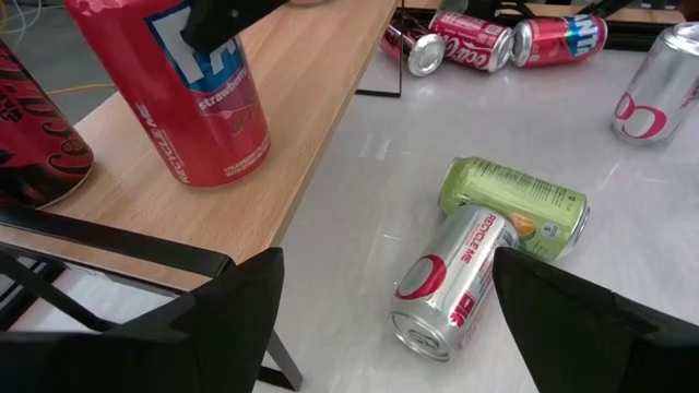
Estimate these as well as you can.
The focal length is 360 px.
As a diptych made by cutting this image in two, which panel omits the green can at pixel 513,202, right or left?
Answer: left
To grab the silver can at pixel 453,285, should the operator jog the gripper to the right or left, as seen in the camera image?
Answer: right
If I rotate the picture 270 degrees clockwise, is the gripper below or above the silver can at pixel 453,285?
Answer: below
